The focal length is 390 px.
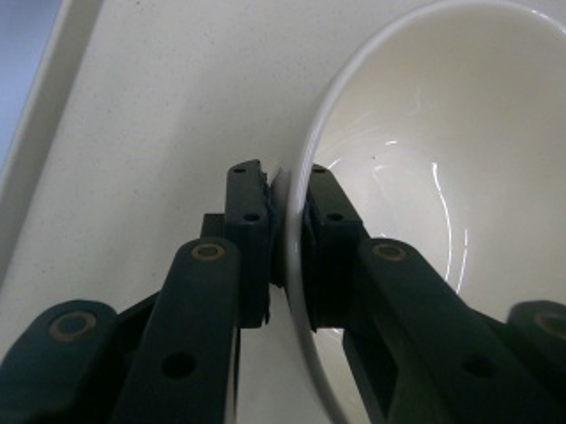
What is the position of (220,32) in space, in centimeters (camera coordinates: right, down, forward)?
(-2.4, -6.8, 14.4)

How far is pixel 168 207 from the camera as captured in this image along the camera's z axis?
0.142 metres

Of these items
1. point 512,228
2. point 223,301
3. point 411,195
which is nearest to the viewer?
point 223,301

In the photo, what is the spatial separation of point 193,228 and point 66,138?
0.056 meters

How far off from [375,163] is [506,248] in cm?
5.1

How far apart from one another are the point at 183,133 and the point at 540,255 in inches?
4.96

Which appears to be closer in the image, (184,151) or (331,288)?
(331,288)

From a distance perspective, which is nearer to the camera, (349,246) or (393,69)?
(349,246)

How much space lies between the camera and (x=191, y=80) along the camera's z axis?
0.466 ft

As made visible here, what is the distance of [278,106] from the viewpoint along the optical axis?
15.1cm

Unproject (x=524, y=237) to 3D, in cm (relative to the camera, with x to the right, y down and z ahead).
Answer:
(7.6, 0.8, 12.8)

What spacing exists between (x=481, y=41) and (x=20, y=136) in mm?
137

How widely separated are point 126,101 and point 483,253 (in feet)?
0.456

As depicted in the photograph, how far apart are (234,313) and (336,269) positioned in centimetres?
2.8

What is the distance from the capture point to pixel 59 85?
12.4 centimetres

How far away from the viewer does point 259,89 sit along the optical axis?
5.87 inches

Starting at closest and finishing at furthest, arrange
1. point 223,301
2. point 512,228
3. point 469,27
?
point 223,301
point 469,27
point 512,228

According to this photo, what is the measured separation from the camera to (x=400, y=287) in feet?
0.214

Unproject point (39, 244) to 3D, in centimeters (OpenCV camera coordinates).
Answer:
(-8.7, 1.2, 13.0)

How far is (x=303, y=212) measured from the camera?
0.090 m

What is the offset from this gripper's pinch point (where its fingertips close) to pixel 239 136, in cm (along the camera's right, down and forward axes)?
(-1.2, -2.5, 4.0)

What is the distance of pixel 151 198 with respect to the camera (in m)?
0.140

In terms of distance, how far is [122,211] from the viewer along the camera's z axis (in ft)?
0.451

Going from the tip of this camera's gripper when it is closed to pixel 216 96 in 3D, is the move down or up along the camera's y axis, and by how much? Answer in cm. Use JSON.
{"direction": "up", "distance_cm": 4.0}

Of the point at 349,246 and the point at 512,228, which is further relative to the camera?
the point at 512,228

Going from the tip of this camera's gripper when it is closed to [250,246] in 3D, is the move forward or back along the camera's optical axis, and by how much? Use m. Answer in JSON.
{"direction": "back", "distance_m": 0.028}

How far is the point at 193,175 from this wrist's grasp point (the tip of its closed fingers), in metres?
0.047
